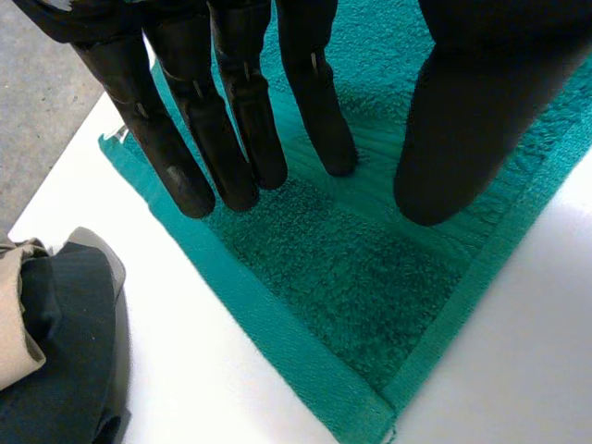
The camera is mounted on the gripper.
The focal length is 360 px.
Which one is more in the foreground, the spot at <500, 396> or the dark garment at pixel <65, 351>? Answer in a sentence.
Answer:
In the comparison between the spot at <500, 396> and the dark garment at pixel <65, 351>, the closer to the camera is the spot at <500, 396>.
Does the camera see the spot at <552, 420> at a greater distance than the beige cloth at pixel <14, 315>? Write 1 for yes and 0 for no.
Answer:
0
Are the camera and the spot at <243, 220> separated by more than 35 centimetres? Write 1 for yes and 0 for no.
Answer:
0
